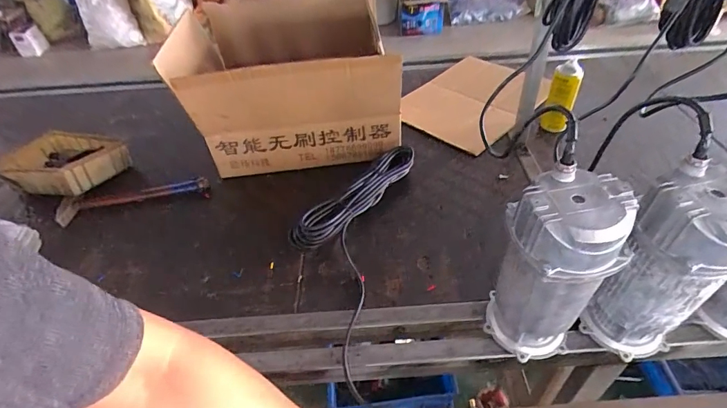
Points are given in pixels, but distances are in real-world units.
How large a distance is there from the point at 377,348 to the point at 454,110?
29.63 inches

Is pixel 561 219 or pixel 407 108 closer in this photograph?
pixel 561 219

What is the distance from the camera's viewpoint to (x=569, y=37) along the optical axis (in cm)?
68.0

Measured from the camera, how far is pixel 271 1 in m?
1.06

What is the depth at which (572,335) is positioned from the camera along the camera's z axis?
645 mm

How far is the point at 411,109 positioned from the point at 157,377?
97.9 cm

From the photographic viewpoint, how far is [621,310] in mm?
554

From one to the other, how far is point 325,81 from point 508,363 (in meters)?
0.62

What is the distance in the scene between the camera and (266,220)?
0.92 meters

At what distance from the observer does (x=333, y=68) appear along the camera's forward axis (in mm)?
773

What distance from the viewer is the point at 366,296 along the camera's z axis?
72.7cm

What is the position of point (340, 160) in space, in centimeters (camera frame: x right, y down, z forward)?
(-5.7, -10.8, 99.6)

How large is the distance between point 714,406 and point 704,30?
60.2 centimetres

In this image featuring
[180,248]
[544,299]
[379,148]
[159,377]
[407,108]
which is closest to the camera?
[159,377]

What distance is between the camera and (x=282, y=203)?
99.8 centimetres

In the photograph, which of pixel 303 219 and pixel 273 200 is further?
pixel 273 200

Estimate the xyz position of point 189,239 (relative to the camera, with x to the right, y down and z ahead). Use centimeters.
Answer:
(-38.6, 8.0, 90.1)

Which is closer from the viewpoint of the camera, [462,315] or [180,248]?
[462,315]

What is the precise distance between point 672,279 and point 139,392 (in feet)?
1.91

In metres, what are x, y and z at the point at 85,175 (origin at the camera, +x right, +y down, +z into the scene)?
(-0.649, -0.068, 0.960)

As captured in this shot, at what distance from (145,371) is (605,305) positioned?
0.59m

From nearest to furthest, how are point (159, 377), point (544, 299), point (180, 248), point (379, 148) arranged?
point (159, 377) → point (544, 299) → point (180, 248) → point (379, 148)

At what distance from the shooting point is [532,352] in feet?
2.02
